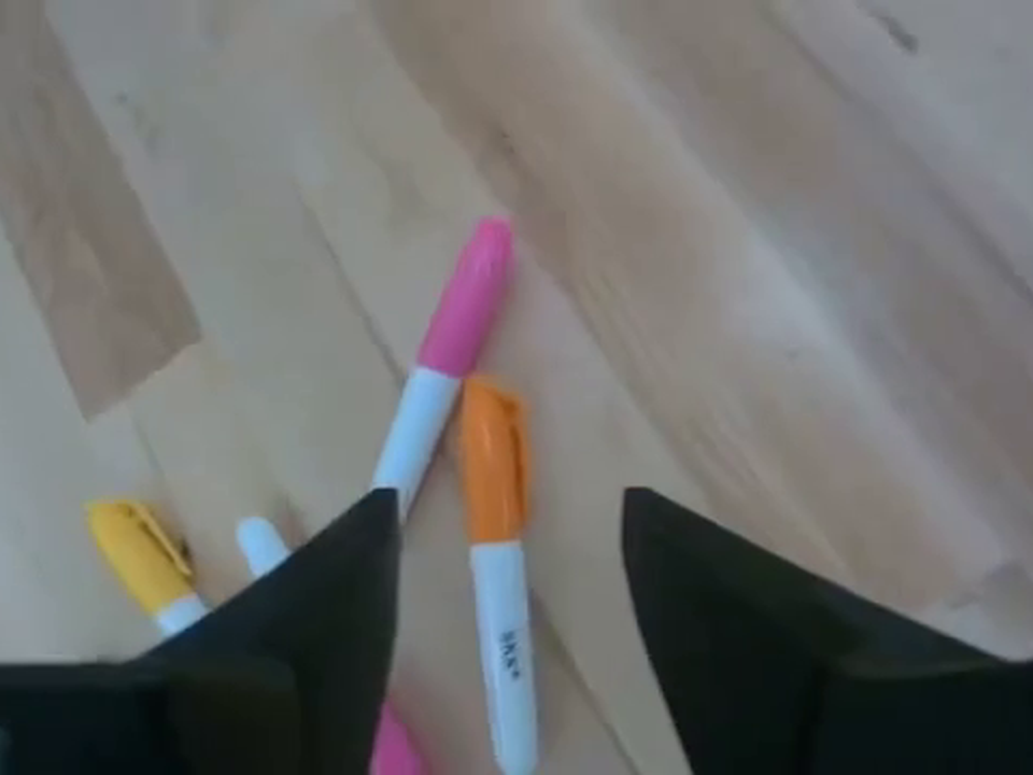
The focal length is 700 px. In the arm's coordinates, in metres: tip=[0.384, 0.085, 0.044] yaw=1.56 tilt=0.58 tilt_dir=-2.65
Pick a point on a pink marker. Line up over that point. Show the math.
Pink marker: at (442, 354)
Where the gripper would land: (560, 504)
Error right in the image ≈ -0.025 m
Error up in the image ≈ 0.035 m
Image right, in the arm's axes = (cos(yaw), sin(yaw)) = (cos(1.56), sin(1.56)) = (0.011, 1.000)
Image up, in the arm's axes = (-sin(yaw), cos(yaw)) = (-1.000, 0.011)
Move = error right × image right + error up × image up = -0.025 × (0.011, 1.000) + 0.035 × (-1.000, 0.011) = (-0.035, -0.025) m
Target = tip + move = (0.384, 0.085) + (-0.035, -0.025) = (0.349, 0.060) m
Distance to move = √((-0.035)² + (-0.025)²) = 0.043 m
Lined up before the move (within 0.02 m)? 0.043 ≥ 0.02, so no
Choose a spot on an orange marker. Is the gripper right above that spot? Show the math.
Orange marker: at (493, 562)
Where the gripper would land: (560, 504)
Error right in the image ≈ -0.014 m
Error up in the image ≈ -0.012 m
Image right, in the arm's axes = (cos(yaw), sin(yaw)) = (cos(1.56), sin(1.56)) = (0.011, 1.000)
Image up, in the arm's axes = (-sin(yaw), cos(yaw)) = (-1.000, 0.011)
Move = error right × image right + error up × image up = -0.014 × (0.011, 1.000) + (-0.012) × (-1.000, 0.011) = (0.012, -0.014) m
Target = tip + move = (0.384, 0.085) + (0.012, -0.014) = (0.396, 0.071) m
Distance to move = √(0.012² + (-0.014)²) = 0.018 m
Lined up (within 0.02 m)? 0.018 < 0.02, so yes
